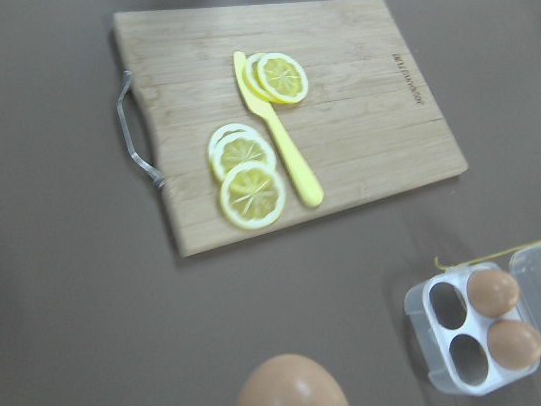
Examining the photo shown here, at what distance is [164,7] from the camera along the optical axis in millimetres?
470

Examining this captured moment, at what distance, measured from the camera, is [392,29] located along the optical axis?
55.9cm

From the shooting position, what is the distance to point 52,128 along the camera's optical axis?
1.263 feet

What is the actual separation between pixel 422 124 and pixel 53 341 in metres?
0.415

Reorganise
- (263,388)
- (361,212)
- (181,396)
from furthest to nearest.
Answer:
1. (361,212)
2. (181,396)
3. (263,388)

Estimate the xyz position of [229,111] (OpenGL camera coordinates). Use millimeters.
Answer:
(-39, 86, -434)

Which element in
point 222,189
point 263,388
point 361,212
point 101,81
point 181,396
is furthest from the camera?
point 361,212

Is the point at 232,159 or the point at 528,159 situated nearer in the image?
the point at 232,159

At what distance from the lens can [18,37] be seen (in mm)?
404

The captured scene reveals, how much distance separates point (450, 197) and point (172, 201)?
1.000 feet

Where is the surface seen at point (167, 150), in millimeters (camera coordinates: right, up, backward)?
(-89, 45, -397)

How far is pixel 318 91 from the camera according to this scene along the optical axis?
0.481m

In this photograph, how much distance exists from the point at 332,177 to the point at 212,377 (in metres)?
0.209

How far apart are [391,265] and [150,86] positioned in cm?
28.1

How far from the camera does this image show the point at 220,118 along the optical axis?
1.402ft

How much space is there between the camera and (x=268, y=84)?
446 millimetres

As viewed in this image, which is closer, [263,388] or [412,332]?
[263,388]

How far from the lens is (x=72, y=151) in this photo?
0.384m

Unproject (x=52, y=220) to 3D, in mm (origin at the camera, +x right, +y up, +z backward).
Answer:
(-169, -14, -358)

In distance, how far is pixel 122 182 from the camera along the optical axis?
0.389 meters

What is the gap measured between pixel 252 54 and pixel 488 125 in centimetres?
31.1

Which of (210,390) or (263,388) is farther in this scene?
(210,390)

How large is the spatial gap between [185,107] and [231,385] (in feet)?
0.784
